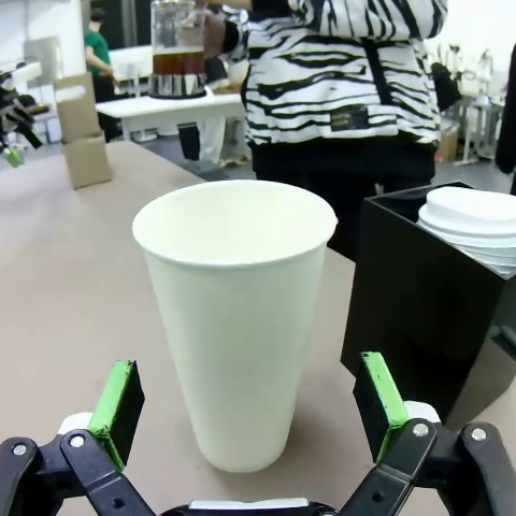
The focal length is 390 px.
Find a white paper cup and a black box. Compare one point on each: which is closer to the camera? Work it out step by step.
White paper cup: pixel (233, 247), depth: about 22.1 cm
Black box: pixel (454, 325), depth: about 19.0 cm
Comparison: 19.0 < 22.1
Answer: black box
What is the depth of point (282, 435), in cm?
21.9
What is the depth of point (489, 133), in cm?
434.4
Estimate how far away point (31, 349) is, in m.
0.34
